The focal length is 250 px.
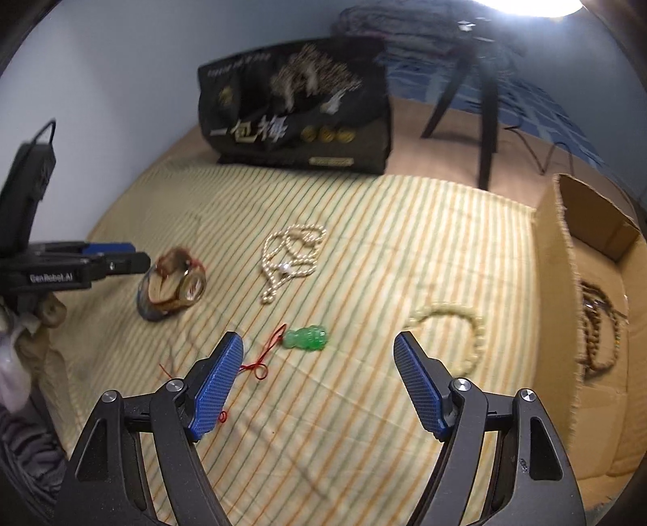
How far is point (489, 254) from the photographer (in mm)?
174

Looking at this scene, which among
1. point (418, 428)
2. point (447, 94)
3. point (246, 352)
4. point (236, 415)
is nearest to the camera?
point (418, 428)

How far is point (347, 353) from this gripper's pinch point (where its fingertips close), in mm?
35

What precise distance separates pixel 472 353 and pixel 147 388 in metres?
0.253

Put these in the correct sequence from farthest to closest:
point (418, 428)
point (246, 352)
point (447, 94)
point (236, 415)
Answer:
point (447, 94) > point (246, 352) > point (236, 415) > point (418, 428)

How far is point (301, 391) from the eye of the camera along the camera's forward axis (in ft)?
0.472

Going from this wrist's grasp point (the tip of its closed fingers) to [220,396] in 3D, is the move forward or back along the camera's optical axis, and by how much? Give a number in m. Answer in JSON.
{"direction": "back", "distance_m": 0.049}

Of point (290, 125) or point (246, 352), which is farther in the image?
point (290, 125)

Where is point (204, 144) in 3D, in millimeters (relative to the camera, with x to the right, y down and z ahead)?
(-204, -223, 371)

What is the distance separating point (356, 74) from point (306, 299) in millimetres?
206

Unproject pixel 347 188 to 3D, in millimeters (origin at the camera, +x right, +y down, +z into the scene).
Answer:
(29, -81, 241)

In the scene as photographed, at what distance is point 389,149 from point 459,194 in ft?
0.340

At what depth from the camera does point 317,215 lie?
225 mm

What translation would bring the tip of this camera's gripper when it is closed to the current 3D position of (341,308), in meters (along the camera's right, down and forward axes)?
(0.015, -0.009, 0.043)

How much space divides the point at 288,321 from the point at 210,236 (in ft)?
0.420

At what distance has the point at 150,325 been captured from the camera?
18.9cm

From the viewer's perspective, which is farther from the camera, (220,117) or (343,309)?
(220,117)

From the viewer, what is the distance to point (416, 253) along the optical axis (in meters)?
0.187

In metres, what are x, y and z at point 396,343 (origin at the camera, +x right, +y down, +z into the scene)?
(0.038, 0.036, 0.112)

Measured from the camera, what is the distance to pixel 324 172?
262mm

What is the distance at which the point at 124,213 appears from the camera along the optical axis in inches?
11.62

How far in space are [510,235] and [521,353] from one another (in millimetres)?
110

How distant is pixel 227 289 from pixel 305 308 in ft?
0.229

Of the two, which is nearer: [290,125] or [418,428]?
[418,428]

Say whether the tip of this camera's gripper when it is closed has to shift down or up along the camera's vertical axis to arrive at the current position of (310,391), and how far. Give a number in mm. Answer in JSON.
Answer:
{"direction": "down", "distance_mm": 41}

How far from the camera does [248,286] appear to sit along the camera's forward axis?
0.195 metres

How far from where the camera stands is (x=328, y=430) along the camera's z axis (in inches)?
5.04
